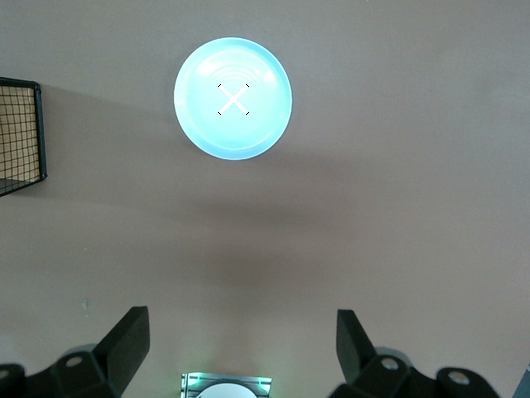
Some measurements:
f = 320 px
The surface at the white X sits 51.9 centimeters from the camera.
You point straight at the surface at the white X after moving 4.1 centimeters left and 18.1 centimeters up.
